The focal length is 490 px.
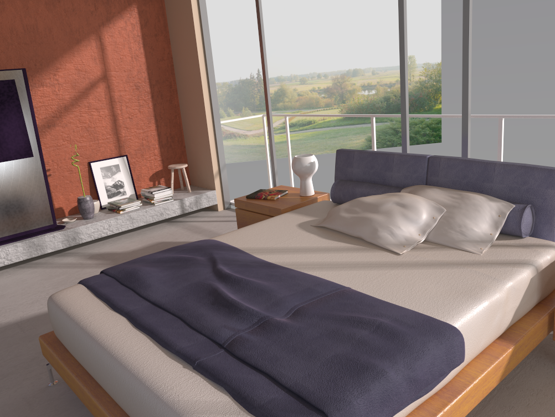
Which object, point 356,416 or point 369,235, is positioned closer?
point 356,416

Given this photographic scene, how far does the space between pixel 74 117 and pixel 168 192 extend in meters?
1.29

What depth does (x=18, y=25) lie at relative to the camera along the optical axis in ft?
16.1

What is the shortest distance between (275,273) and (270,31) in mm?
20630

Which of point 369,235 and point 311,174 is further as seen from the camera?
point 311,174

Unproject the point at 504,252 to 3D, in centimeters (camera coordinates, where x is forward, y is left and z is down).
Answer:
(260, -120, 23)

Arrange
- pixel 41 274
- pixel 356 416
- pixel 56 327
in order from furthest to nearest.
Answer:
pixel 41 274, pixel 56 327, pixel 356 416

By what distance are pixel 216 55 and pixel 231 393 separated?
2157 cm

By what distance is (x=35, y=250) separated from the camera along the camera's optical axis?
4766 mm

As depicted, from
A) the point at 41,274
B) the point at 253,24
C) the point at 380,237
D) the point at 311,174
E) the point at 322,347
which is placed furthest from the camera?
the point at 253,24

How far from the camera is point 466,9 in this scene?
3.34m

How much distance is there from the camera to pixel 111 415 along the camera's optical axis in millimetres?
2032

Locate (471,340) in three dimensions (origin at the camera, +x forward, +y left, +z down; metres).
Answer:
(2.07, -0.82, 0.56)

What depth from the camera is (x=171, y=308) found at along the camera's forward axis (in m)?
2.28

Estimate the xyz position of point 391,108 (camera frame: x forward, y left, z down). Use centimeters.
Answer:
(2261, -524, -458)

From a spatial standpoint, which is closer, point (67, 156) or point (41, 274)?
point (41, 274)

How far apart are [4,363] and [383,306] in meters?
2.44

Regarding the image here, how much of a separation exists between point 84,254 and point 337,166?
279 centimetres

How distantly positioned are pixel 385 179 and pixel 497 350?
1640 mm

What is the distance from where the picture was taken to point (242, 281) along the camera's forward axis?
2428 millimetres

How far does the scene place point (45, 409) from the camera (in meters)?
2.60

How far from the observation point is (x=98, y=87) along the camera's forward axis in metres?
5.51

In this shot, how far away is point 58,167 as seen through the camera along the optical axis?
5.35 meters
